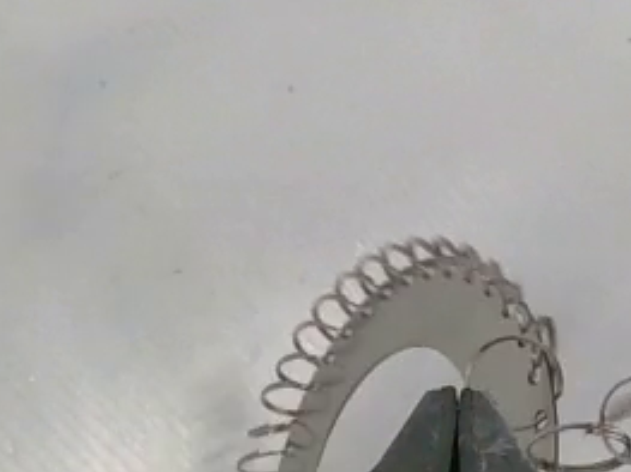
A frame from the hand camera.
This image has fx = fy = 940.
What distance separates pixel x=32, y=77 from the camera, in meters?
~0.37 meters
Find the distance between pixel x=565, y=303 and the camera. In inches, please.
~17 inches
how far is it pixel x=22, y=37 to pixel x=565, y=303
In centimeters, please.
~25 centimeters
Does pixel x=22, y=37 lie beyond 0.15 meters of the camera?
Yep
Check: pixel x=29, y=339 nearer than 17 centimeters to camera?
Nope
